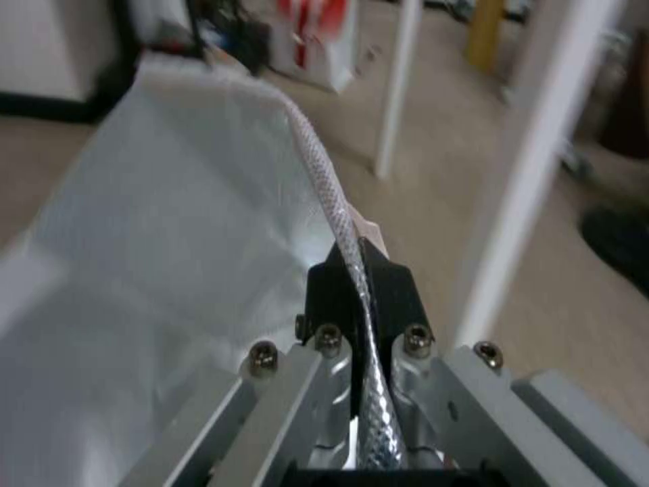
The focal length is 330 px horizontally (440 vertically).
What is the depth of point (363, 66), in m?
1.439
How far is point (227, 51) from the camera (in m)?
1.134
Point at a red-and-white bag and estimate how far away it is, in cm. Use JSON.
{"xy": [314, 31], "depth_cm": 114.1}
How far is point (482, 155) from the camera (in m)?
1.018
